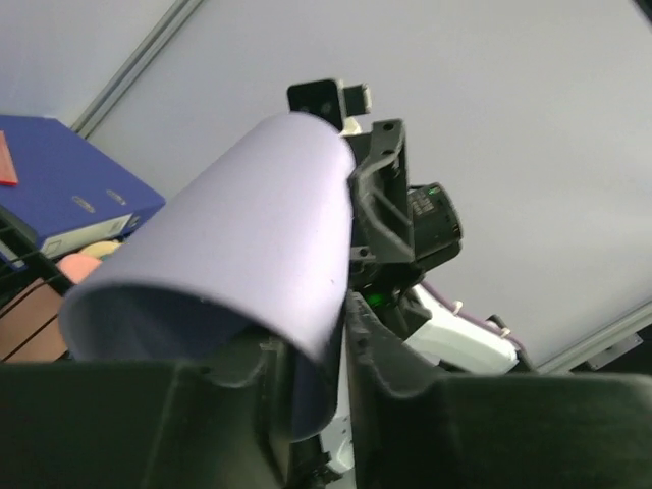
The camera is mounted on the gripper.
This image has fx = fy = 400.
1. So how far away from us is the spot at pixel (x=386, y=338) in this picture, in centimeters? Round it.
It's 10 cm away.
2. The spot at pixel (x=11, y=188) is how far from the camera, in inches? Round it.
21 in, roughly.
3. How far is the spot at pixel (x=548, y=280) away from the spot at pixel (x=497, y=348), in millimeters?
About 421 mm apart.
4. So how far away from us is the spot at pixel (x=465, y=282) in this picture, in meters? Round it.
The depth is 0.83 m.
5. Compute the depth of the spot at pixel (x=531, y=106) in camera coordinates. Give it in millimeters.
Close to 732 mm.
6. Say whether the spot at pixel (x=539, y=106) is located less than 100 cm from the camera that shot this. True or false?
True
